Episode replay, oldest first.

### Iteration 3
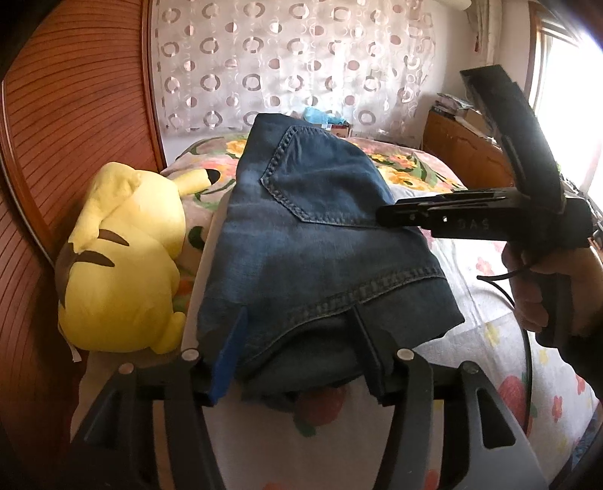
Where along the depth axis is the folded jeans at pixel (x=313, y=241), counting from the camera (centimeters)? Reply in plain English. It's about 15.6 cm away.
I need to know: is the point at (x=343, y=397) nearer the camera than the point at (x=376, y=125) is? Yes.
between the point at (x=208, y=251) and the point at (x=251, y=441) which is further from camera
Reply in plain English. The point at (x=208, y=251) is deeper.

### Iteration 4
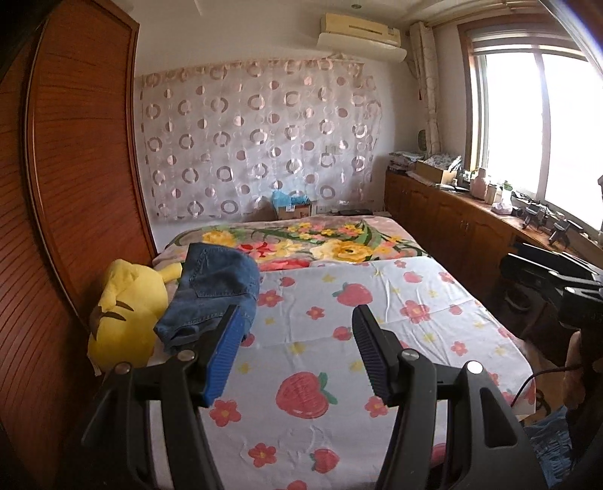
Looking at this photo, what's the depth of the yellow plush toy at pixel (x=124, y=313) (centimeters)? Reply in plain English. The yellow plush toy at pixel (x=124, y=313) sits about 47.3 cm away.
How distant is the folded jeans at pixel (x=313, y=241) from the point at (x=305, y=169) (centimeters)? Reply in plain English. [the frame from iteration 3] Somewhere around 10.5 cm.
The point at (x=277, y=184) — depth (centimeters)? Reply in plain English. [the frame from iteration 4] 208.0 cm, roughly.
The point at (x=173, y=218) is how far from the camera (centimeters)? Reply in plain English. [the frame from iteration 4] It's roughly 199.1 cm from the lens.
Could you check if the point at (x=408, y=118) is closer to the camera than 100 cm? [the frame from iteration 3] No.
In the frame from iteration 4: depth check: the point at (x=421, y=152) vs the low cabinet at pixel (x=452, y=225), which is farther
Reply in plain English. The point at (x=421, y=152) is further.
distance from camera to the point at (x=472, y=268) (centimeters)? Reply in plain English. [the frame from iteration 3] The depth is 20.7 cm.
